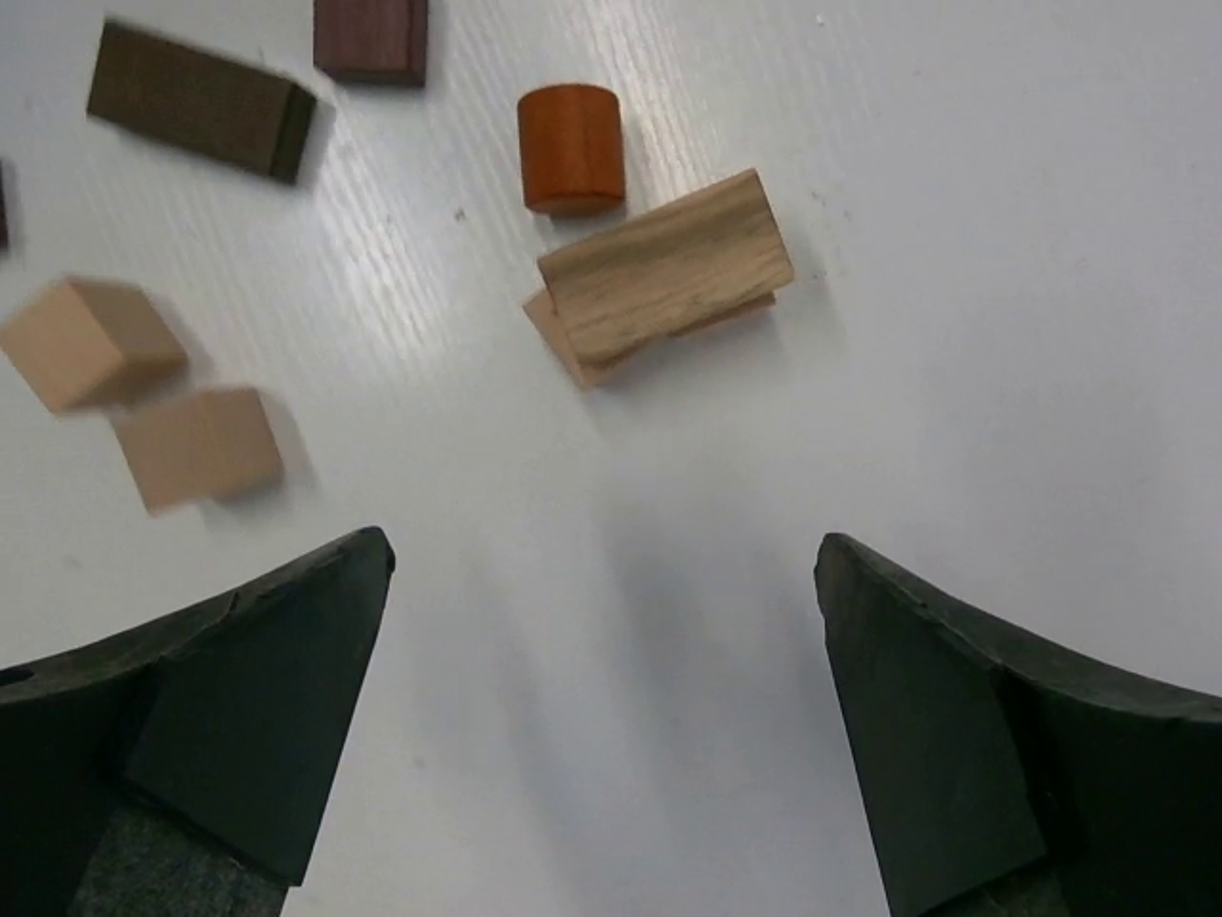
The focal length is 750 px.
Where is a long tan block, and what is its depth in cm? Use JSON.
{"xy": [701, 256], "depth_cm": 18.8}
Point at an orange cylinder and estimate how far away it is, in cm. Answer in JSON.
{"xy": [569, 132], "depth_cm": 20.2}
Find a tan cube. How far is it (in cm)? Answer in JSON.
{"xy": [90, 344], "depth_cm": 21.5}
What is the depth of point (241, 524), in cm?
24.9
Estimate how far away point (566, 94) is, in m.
0.201
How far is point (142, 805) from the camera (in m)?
0.077
